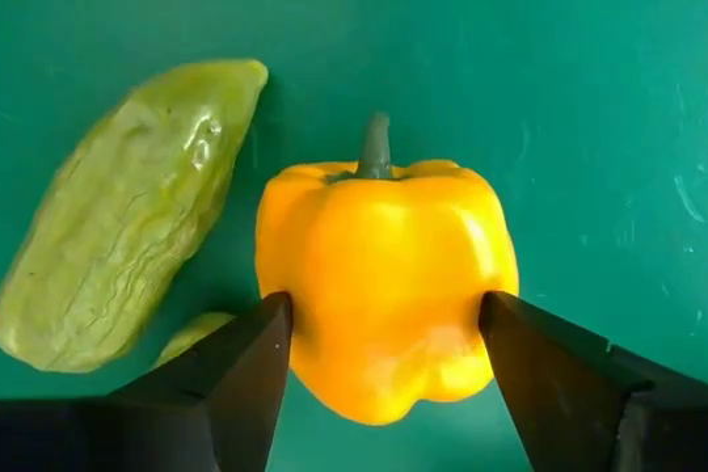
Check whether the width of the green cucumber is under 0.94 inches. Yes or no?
no
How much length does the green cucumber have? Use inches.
4.2 inches
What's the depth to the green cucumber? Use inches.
4.6 inches
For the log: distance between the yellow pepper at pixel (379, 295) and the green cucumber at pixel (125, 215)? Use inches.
2.9 inches
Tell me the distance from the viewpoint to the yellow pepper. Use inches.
3.9 inches
